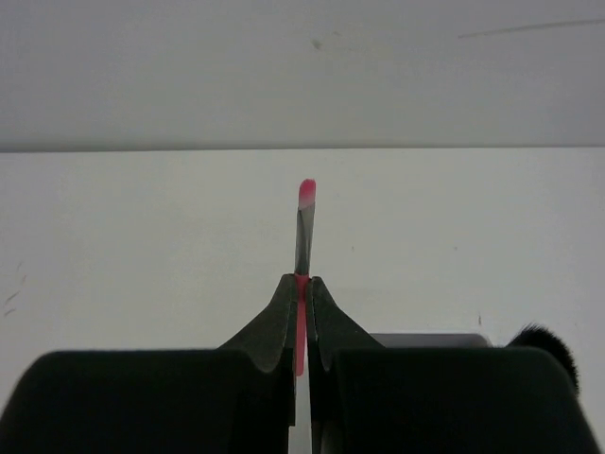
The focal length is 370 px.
1. i need the depth for pixel (233, 156)
roughly 18.6 inches
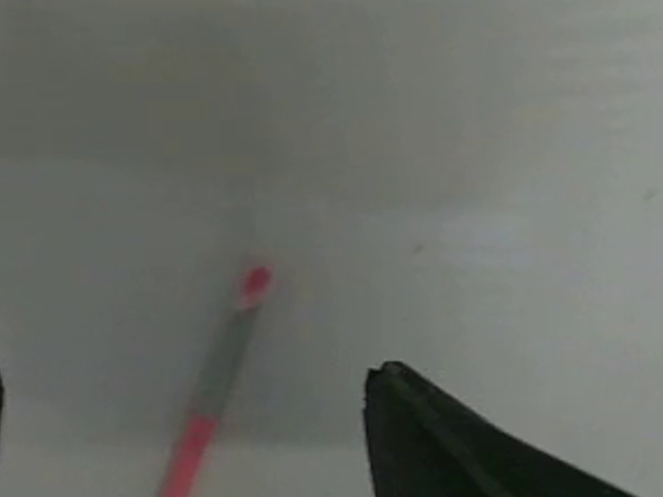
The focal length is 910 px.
2. i need the depth for pixel (275, 24)
roughly 6.6 inches
